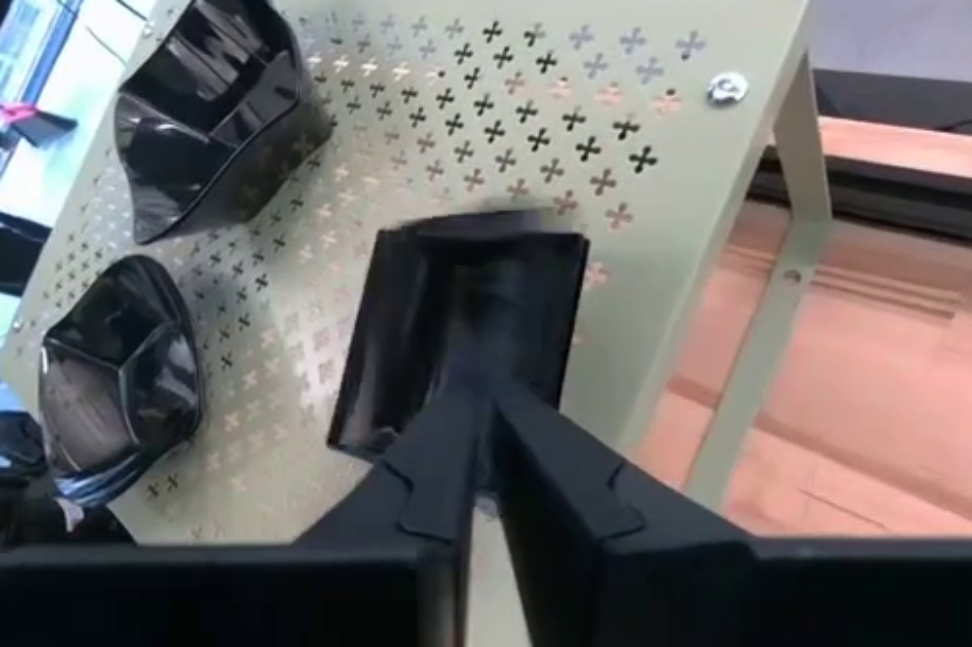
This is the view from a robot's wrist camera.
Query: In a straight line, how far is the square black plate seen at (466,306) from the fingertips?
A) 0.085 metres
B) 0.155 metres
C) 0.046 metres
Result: C) 0.046 metres
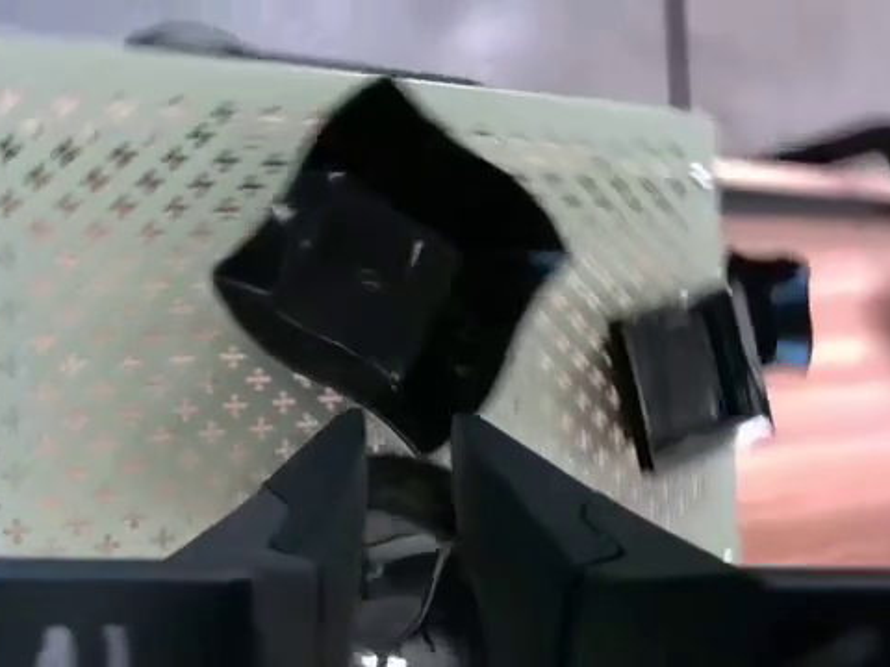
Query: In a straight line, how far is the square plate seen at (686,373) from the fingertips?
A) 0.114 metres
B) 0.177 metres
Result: B) 0.177 metres
